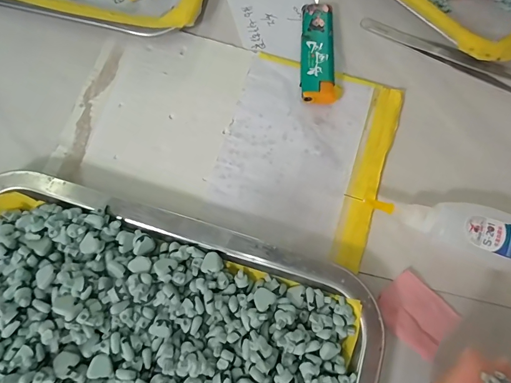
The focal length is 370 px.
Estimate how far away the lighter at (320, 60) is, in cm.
25.9
